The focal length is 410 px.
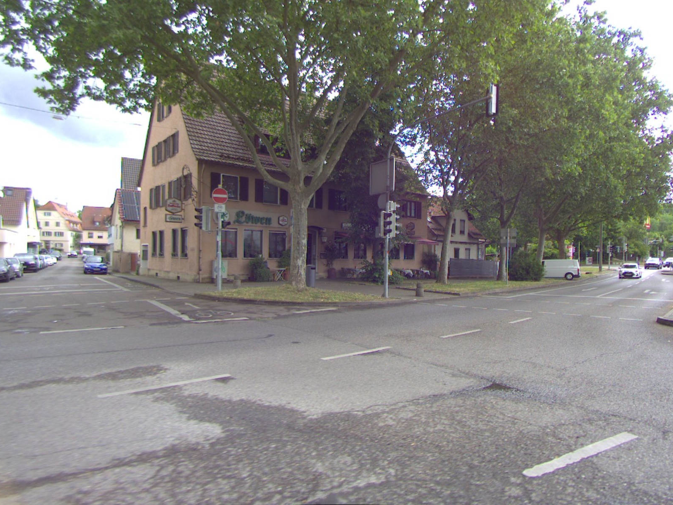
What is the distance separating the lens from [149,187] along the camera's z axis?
2929cm

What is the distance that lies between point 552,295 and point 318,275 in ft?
44.9

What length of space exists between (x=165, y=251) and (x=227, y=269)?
5.61m

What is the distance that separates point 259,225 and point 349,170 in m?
6.61

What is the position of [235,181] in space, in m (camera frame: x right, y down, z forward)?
(-5.81, -3.94, 24.05)

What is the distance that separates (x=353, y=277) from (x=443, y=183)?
7284 mm

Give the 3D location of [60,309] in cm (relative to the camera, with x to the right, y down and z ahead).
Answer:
(-763, 151, 1160)

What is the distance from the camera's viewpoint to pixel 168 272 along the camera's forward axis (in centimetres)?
2592

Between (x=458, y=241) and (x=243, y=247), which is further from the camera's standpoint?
(x=458, y=241)

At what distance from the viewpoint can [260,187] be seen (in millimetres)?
24917

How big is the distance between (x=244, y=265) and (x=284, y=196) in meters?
4.79

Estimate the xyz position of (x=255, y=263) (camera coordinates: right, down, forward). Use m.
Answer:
(-4.63, 0.58, 23.81)

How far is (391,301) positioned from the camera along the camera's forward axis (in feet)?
47.7

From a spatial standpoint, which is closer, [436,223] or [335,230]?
[335,230]

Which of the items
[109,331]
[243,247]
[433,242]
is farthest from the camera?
[433,242]

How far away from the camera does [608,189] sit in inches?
1060

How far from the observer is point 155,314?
10923mm

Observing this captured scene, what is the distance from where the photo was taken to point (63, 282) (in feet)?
67.0

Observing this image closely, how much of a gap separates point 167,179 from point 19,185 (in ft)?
154

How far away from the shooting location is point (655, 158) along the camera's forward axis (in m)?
28.6

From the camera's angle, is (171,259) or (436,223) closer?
(171,259)

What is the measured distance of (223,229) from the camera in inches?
932

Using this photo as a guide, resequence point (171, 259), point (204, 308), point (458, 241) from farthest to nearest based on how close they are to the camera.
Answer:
point (458, 241), point (171, 259), point (204, 308)
